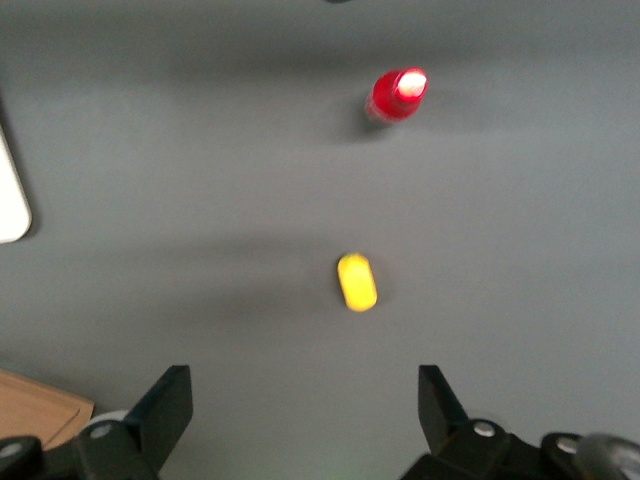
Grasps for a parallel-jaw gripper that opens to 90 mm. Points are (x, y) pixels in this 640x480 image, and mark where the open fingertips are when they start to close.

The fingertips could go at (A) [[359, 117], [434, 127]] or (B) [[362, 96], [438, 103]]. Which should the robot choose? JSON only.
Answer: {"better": "B", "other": "misses"}

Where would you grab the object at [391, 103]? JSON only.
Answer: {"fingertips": [[392, 54], [403, 129]]}

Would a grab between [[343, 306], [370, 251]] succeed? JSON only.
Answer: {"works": true}

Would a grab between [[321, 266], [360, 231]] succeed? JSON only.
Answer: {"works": false, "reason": "slips"}

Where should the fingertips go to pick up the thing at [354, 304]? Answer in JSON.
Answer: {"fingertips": [[334, 284], [378, 272]]}

